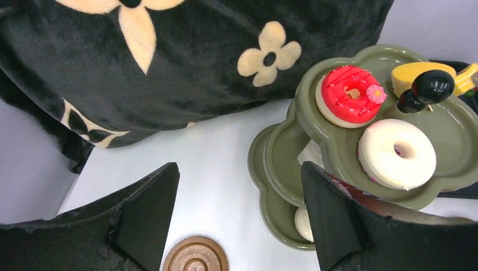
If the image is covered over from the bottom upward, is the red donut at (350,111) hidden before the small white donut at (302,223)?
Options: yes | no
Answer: no
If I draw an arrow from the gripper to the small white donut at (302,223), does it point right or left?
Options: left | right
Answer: right
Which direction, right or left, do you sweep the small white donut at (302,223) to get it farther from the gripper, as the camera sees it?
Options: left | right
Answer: right
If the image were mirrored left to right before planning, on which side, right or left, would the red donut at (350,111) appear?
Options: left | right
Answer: left
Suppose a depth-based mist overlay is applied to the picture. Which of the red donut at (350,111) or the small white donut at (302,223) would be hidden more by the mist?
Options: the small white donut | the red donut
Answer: the small white donut
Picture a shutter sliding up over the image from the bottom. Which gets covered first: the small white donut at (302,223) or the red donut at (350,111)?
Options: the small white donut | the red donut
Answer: the small white donut
